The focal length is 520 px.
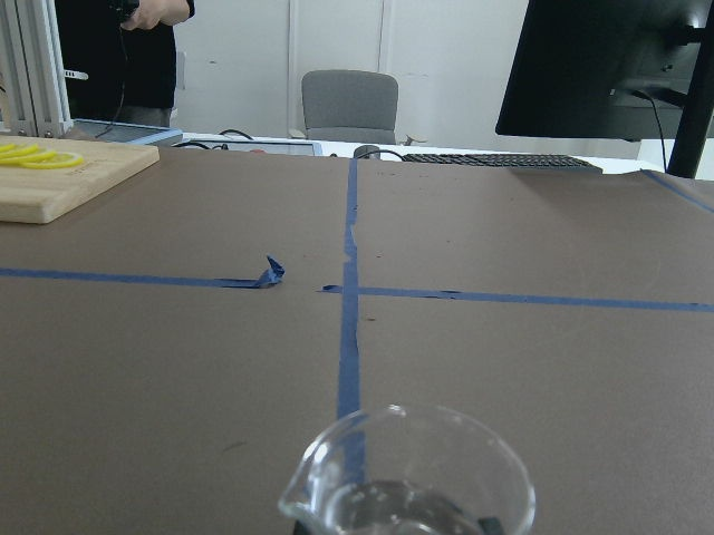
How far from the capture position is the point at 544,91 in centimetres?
73.3

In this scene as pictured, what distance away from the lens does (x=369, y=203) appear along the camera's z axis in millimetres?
515

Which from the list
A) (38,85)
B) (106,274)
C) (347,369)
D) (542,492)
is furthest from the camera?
(38,85)

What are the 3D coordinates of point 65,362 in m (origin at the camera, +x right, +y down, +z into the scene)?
(-0.139, 0.046, 0.245)

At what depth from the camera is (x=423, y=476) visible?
184 millimetres

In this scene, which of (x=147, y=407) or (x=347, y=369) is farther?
(x=347, y=369)

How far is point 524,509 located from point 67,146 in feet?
1.952

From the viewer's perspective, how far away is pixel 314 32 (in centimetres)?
237.3

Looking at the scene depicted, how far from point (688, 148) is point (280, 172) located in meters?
0.603

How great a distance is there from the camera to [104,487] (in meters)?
0.180

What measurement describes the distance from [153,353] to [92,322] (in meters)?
0.049

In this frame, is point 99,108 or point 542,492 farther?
point 99,108

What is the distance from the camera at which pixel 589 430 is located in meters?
0.224

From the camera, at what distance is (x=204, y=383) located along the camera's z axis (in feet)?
0.776

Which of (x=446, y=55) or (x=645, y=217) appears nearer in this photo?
(x=645, y=217)

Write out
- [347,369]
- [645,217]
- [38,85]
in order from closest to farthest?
[347,369], [645,217], [38,85]

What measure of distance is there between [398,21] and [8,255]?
7.709ft

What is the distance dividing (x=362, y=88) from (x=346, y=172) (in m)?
1.801

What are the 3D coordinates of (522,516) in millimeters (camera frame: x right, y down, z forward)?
(57, 87, 179)

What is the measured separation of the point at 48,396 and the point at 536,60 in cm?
69.8

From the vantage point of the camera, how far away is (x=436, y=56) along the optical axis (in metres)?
2.441

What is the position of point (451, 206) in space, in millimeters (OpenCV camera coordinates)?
(95, -60, 525)

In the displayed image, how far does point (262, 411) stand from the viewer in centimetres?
22.2
